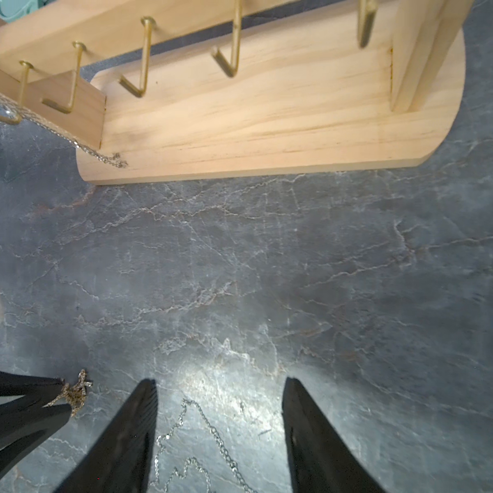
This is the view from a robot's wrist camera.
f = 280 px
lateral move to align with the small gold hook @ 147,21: left by 3 cm
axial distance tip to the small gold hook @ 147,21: 7 cm
